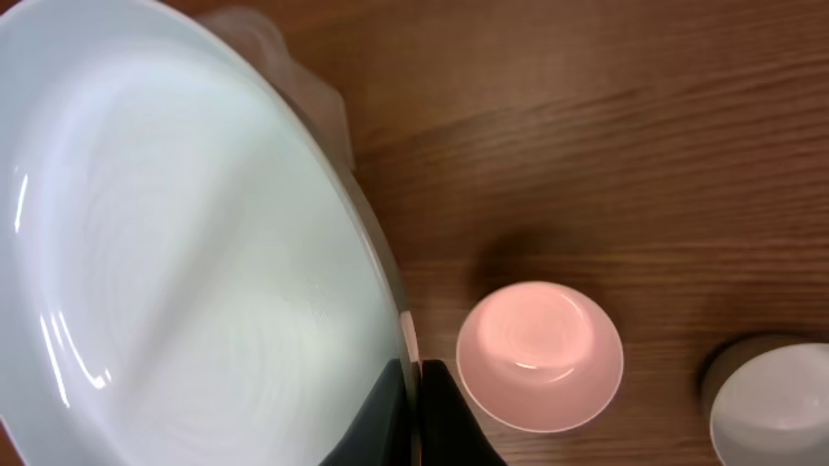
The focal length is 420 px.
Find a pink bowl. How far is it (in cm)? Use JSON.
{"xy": [539, 355], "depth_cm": 35.9}
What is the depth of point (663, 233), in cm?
32.3
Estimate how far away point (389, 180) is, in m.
0.369
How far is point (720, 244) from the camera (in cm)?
31.5
